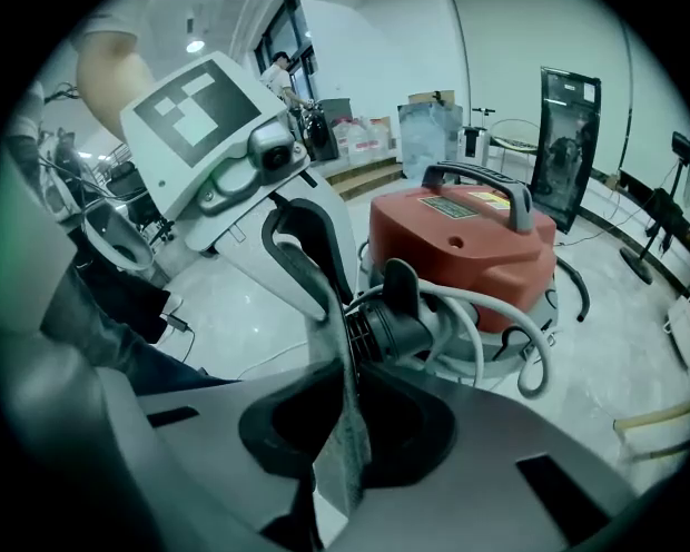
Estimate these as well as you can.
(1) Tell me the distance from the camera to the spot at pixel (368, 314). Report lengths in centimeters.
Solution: 12.8 centimetres
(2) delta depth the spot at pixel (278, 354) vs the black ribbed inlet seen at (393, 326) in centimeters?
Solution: 44.5 centimetres
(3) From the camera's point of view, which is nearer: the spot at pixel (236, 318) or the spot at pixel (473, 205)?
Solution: the spot at pixel (473, 205)
